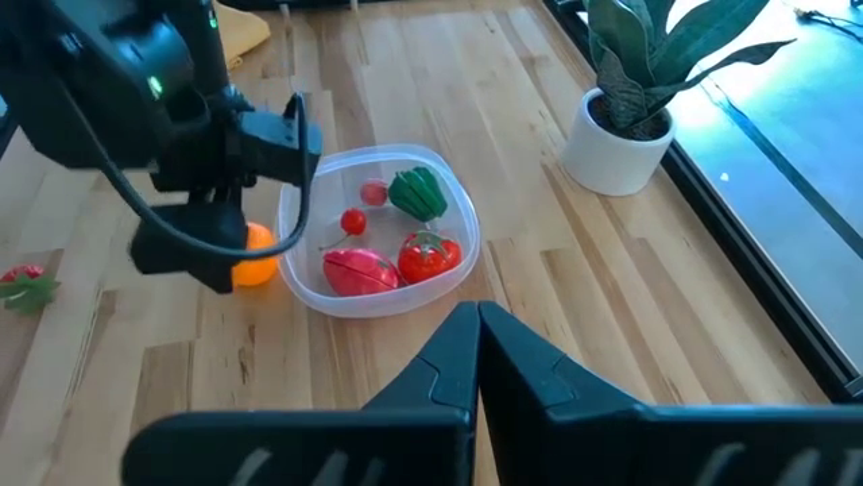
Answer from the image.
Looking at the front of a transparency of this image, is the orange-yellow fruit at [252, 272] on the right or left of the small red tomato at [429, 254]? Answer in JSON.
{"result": "left"}
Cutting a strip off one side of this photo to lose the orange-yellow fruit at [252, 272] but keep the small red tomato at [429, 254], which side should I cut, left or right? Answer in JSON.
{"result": "left"}
